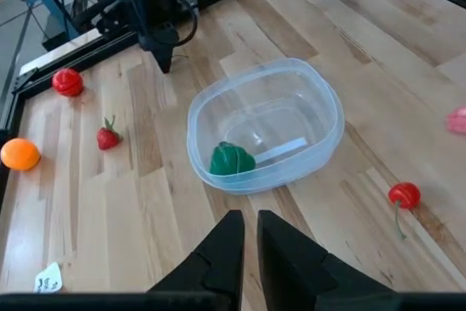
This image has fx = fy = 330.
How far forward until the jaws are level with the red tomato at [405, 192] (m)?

0.171 m

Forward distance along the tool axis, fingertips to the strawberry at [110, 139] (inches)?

15.0 in

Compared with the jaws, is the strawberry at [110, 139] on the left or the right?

Left

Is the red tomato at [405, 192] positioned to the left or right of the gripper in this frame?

Right

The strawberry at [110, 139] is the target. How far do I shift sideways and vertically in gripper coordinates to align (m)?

Left 0.182 m and down 0.070 m

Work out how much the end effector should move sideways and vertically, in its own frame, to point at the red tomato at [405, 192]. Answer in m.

Right 0.149 m and down 0.063 m

